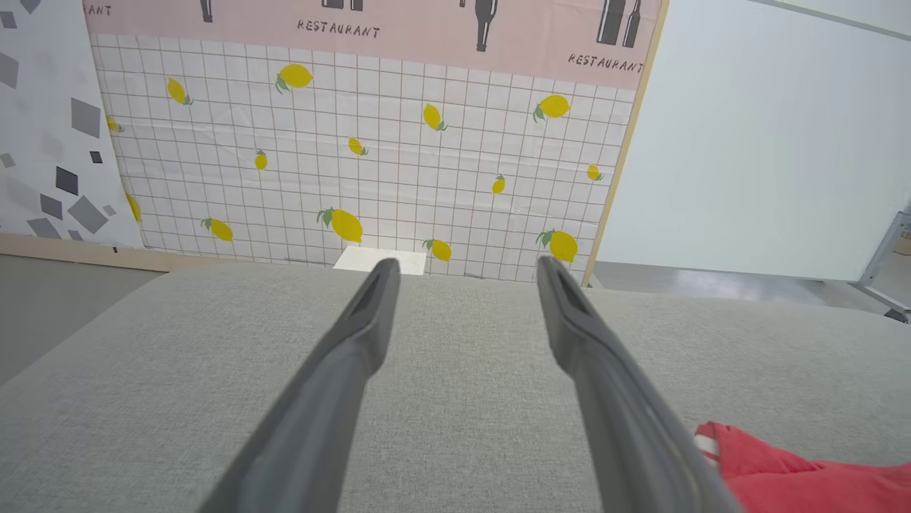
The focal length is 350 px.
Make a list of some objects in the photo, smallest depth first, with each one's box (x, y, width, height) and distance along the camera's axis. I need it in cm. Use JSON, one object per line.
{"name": "lemon print backdrop", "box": [87, 0, 574, 281], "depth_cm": 83.8}
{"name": "whiteboard", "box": [333, 245, 93, 31], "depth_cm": 91.3}
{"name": "whiteboard", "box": [597, 0, 314, 281], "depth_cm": 102.7}

